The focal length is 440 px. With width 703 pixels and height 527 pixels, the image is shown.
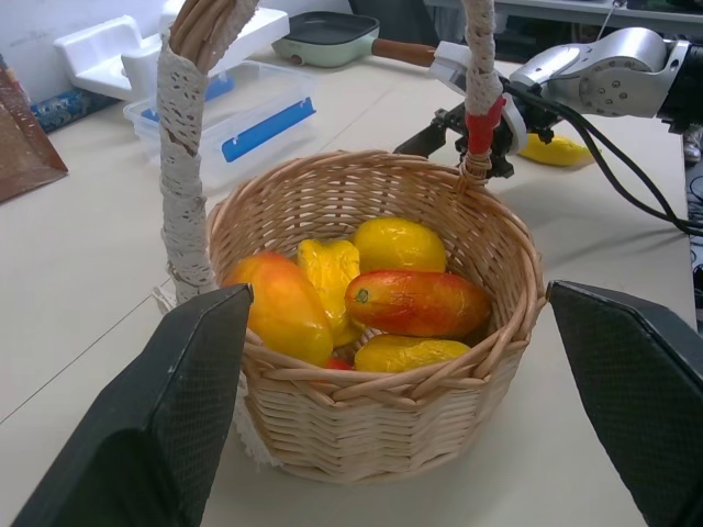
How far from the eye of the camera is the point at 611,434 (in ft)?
0.253

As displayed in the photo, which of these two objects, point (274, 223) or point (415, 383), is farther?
point (274, 223)

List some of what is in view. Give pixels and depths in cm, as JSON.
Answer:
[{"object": "red-orange mango", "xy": [417, 302], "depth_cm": 25.2}]

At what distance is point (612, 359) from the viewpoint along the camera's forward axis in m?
0.077

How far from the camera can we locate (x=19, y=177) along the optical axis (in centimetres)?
52.4

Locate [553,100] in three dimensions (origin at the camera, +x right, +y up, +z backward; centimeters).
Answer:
(17.6, 14.1, -37.0)

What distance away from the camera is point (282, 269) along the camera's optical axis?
25.4cm

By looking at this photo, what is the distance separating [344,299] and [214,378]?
0.190 meters

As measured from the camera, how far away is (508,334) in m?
0.191

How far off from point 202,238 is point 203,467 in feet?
0.357

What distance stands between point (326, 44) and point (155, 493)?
813 millimetres

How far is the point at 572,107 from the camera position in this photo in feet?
1.216

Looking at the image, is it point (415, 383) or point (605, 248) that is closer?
point (415, 383)

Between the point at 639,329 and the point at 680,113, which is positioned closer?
the point at 639,329

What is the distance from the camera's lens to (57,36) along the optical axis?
26.58 inches

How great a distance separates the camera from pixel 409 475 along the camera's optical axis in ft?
0.836

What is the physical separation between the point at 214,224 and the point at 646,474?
0.238m

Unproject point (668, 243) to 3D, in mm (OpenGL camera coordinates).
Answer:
(299, 20, -401)
